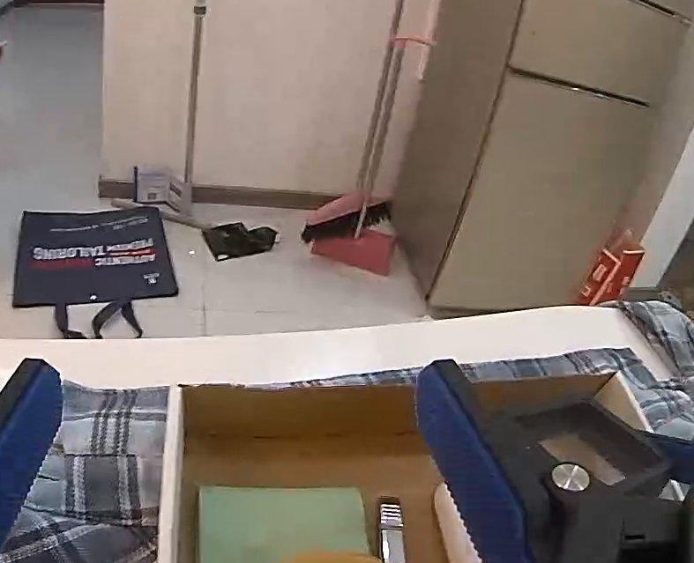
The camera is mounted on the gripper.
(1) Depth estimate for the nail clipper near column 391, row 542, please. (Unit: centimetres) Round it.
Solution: 22
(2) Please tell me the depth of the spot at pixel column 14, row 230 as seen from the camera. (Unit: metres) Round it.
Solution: 1.36
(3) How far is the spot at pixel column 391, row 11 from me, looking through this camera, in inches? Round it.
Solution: 55
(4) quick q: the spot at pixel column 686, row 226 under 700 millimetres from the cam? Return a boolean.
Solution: False
